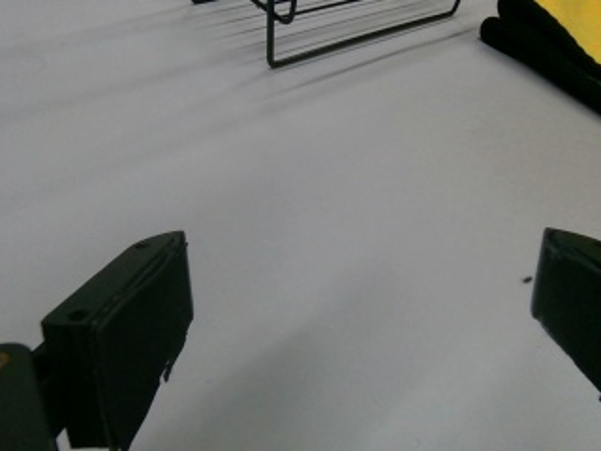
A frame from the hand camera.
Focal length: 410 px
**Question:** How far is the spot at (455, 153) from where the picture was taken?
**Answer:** Maybe 23.1 centimeters.

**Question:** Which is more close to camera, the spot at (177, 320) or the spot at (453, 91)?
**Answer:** I'd say the spot at (177, 320).

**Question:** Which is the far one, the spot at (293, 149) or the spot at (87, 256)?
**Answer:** The spot at (293, 149), it's more distant.

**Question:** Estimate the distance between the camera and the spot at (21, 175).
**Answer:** Roughly 19.5 centimeters from the viewpoint.

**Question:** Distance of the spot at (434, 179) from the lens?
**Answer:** Approximately 21.5 centimeters.

